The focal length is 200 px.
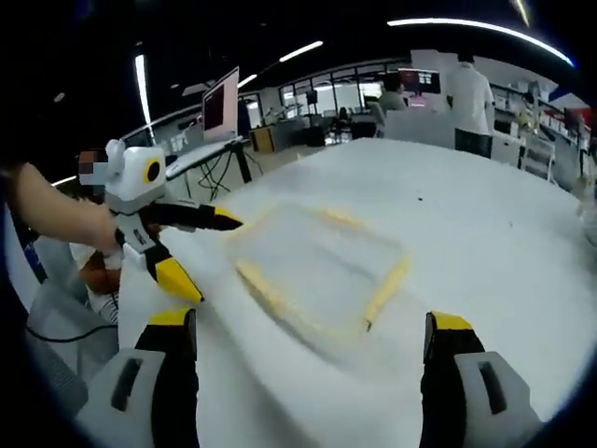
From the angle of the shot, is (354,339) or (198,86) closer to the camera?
(354,339)

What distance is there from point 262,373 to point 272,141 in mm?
4787

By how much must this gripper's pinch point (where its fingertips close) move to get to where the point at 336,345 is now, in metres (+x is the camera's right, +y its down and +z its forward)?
(0.018, 0.058, 0.035)

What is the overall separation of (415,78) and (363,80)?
6.756 feet

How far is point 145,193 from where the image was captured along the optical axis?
16.6 centimetres

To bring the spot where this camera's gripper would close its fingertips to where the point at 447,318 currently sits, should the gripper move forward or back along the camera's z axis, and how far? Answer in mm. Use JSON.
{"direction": "back", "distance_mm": 50}

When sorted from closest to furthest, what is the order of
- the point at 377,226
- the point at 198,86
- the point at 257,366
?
1. the point at 257,366
2. the point at 377,226
3. the point at 198,86

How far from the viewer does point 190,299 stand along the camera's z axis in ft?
0.445

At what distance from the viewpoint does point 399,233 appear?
0.918ft

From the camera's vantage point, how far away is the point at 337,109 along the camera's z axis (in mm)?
4410

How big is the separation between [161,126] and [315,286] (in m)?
6.003

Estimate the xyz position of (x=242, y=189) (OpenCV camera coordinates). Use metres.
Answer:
(-0.196, -0.114, 0.582)

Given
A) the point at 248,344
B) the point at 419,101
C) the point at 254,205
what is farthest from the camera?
the point at 419,101

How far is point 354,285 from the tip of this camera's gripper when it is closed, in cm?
10.5

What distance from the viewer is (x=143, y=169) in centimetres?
15.0

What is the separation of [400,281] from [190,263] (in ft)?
1.101

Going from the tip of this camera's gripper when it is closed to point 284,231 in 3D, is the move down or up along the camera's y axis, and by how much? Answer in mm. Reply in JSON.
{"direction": "up", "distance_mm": 46}

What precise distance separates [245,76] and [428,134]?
5.398 metres

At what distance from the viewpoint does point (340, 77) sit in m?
3.971

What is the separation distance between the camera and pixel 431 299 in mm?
177

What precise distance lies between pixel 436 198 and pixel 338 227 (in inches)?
8.98

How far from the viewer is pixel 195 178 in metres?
0.845

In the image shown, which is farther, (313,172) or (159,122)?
(159,122)

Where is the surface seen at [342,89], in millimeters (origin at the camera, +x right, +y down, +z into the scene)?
(947, -3500, 4084)

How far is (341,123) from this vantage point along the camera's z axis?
425.7 cm

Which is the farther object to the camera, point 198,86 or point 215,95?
point 198,86

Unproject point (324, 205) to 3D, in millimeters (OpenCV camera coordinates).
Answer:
(37, -42, 394)
